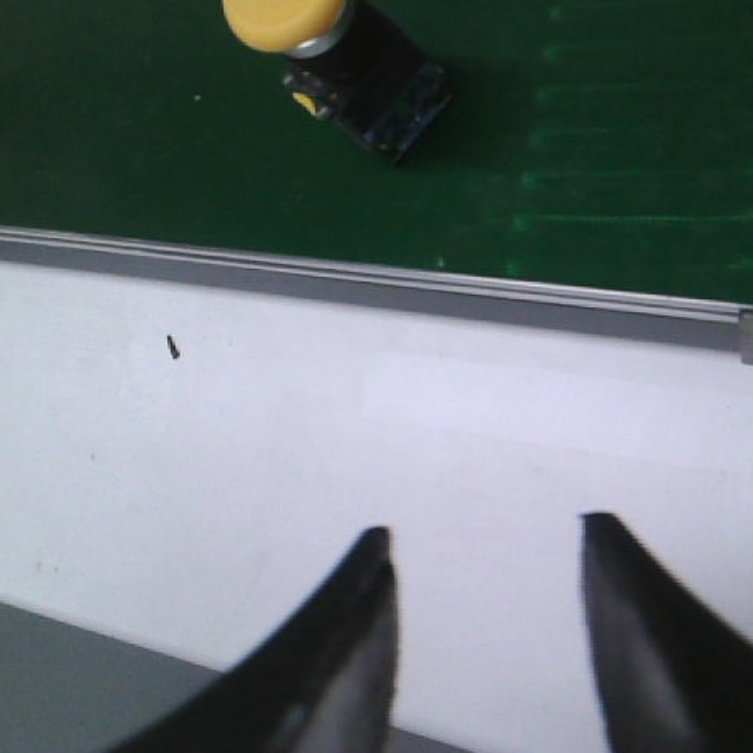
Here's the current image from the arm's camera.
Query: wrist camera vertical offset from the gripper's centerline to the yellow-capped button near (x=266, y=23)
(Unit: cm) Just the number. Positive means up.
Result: +8.2
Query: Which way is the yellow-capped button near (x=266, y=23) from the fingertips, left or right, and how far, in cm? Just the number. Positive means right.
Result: -6.1
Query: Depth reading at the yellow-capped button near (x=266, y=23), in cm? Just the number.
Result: 21.1
